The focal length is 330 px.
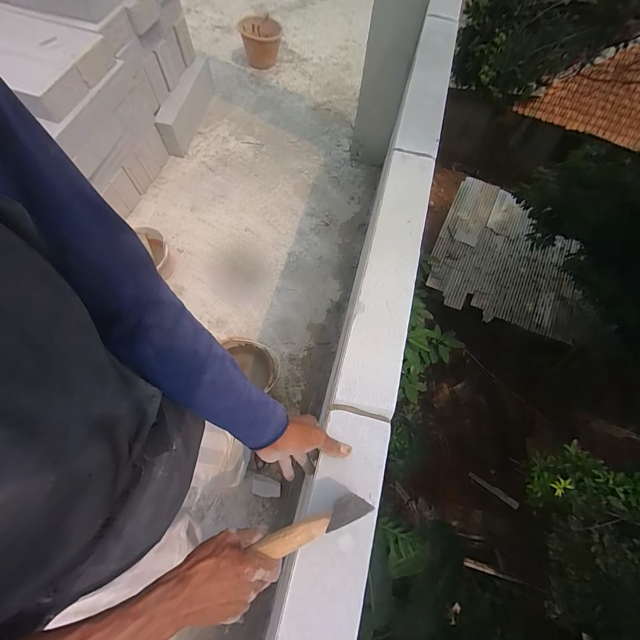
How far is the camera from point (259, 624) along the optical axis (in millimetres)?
1089

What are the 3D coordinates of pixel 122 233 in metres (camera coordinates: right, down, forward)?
(-0.177, -0.078, 0.297)

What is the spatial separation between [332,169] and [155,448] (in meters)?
1.962

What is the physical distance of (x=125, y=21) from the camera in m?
1.489

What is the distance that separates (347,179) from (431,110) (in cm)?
103.0

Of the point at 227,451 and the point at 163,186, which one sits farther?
the point at 163,186

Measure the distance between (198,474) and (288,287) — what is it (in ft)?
3.761

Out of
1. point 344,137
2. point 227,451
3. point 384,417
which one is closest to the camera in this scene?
point 384,417

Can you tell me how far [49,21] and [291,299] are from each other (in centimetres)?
164.5

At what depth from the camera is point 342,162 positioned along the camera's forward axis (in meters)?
1.980

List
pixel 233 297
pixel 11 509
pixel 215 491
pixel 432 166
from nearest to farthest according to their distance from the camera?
pixel 11 509 < pixel 432 166 < pixel 215 491 < pixel 233 297

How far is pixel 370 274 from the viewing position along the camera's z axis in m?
0.637

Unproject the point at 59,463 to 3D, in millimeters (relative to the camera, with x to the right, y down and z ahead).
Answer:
(-200, 110, 255)

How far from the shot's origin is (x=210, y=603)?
362 millimetres

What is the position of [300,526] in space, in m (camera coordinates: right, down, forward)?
(-0.024, 0.261, 0.421)

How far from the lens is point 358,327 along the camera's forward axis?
1.943ft

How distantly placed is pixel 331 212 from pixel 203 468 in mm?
1573

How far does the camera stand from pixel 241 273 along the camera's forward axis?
165.1 cm

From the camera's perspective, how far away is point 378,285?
2.058 ft

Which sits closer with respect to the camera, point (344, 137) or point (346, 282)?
point (346, 282)

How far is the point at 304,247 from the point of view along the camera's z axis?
172.8 centimetres

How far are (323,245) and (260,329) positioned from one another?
575 millimetres

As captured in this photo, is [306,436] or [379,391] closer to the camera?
[306,436]
